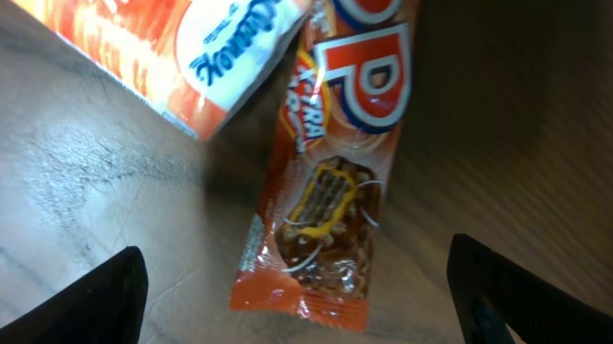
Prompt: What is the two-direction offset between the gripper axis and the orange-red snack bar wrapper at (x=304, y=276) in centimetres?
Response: 0.5 to the right, 2.0 down

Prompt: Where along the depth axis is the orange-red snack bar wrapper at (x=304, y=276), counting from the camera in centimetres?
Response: 12.0

